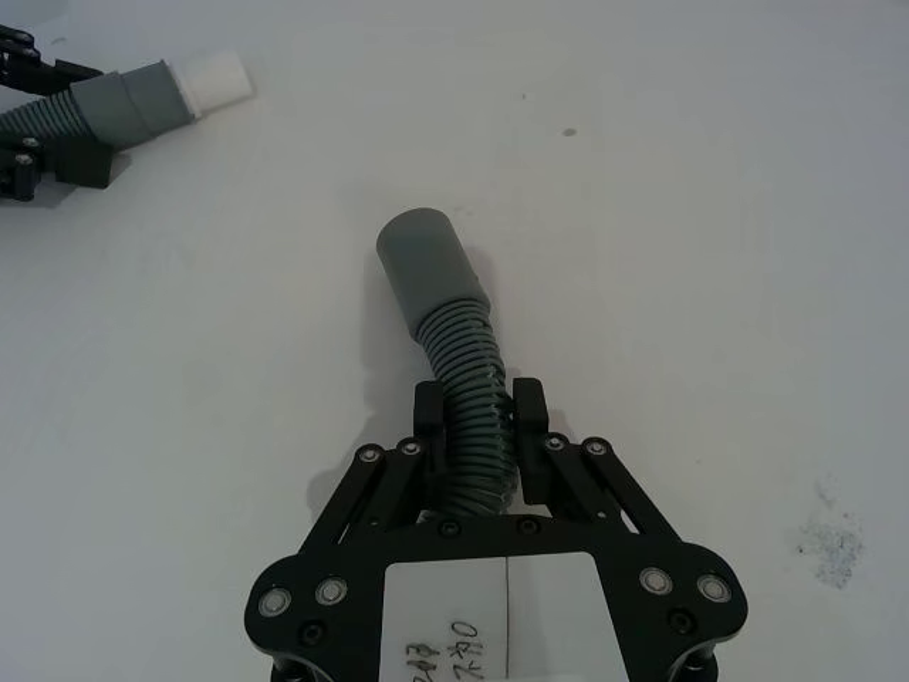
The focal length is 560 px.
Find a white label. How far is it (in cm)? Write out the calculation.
Location: (507, 611)
Edge pixels: (384, 617), (608, 617)
Apparent span = 608 − 384 = 224 px
True span ≈ 3.9 cm
Depth = focal length × true span ÷ apparent span = 560 × 3.9 ÷ 224 = 9.8 cm
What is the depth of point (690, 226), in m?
0.199
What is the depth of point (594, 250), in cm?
19.6
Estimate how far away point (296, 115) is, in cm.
22.4
